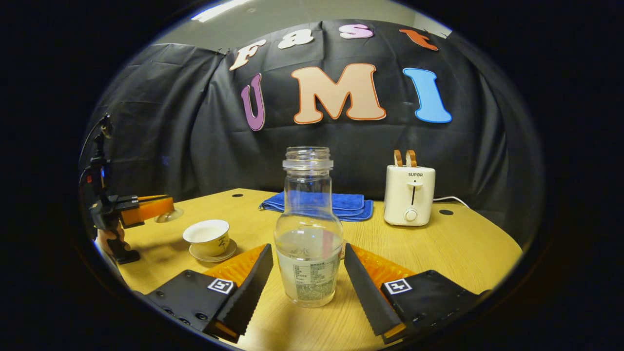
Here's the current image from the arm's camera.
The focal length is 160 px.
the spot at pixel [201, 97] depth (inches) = 33.1
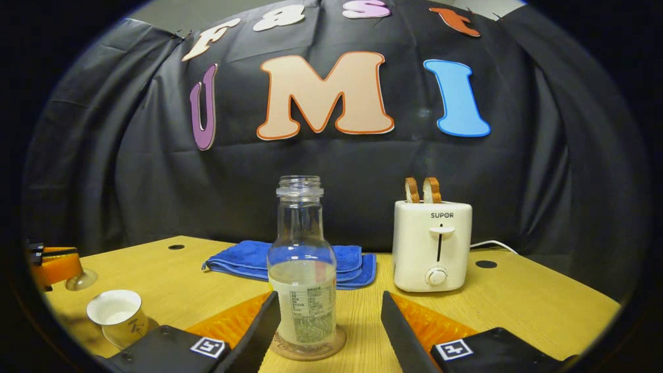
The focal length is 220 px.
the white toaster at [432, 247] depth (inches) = 10.6
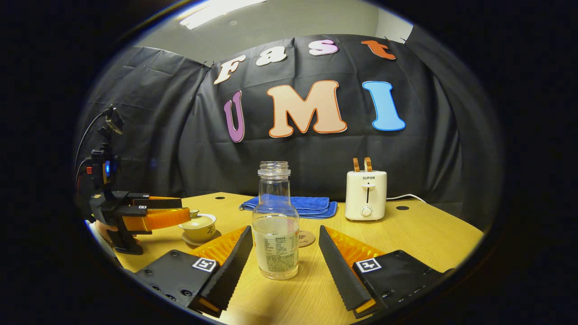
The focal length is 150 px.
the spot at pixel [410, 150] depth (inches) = 18.2
